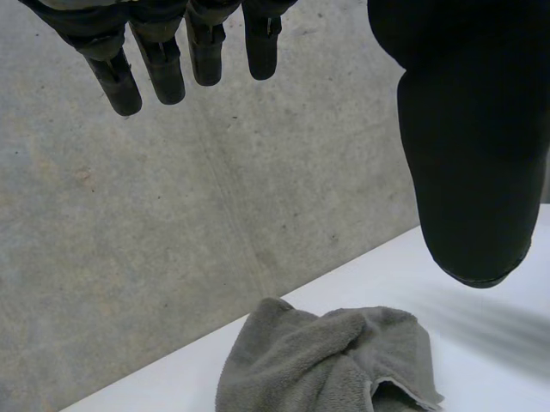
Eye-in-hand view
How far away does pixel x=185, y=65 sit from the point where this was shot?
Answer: Approximately 69.7 centimeters
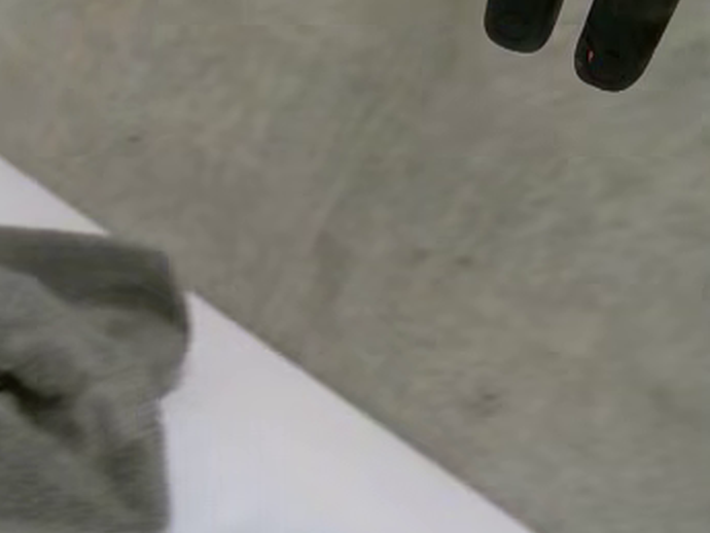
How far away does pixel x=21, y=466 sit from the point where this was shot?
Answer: Approximately 38.7 centimeters
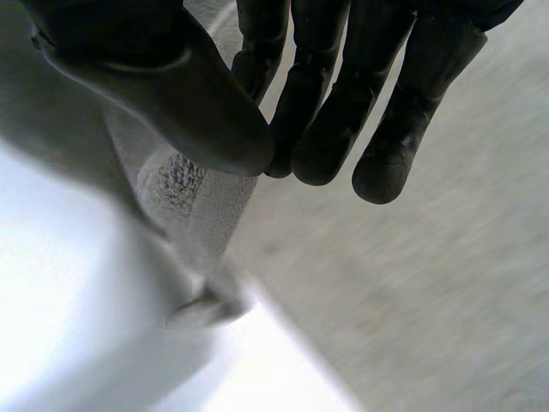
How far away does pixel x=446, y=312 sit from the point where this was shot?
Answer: Approximately 53.2 centimeters
